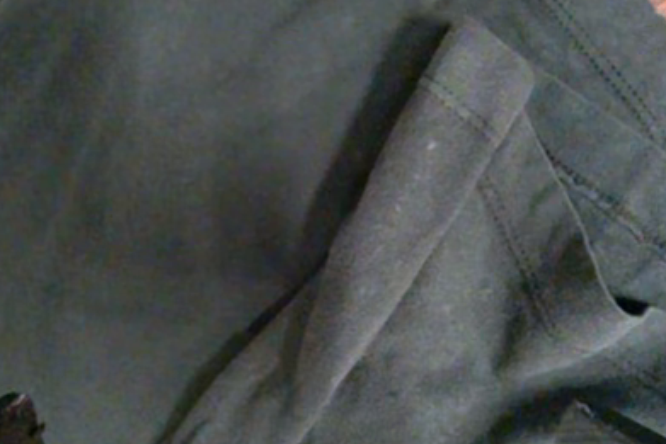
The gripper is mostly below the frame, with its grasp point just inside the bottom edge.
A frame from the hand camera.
- How far is the cloth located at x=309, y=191 from the end of the gripper fingers? (Unit: m)
- 0.126 m
